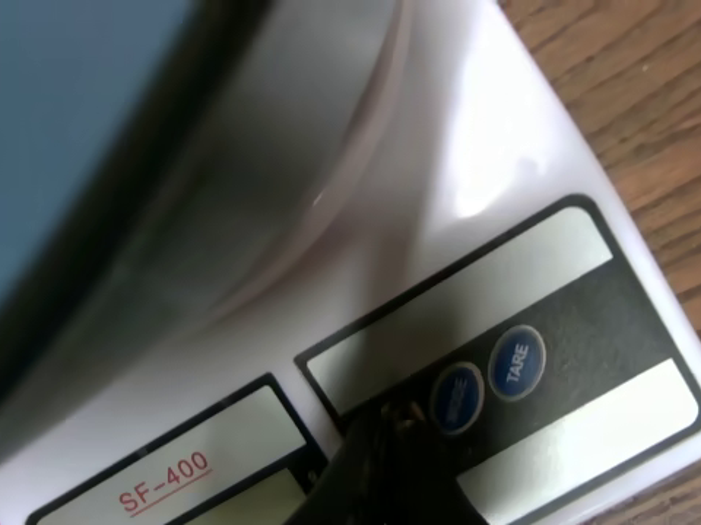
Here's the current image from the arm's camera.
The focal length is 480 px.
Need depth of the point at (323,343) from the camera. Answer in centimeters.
9.9 centimeters
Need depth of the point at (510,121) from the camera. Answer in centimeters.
9.1 centimeters
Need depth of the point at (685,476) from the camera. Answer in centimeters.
10.3 centimeters
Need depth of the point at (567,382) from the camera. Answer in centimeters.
9.2 centimeters
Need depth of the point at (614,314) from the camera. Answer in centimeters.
9.0 centimeters
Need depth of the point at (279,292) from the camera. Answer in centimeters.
10.0 centimeters
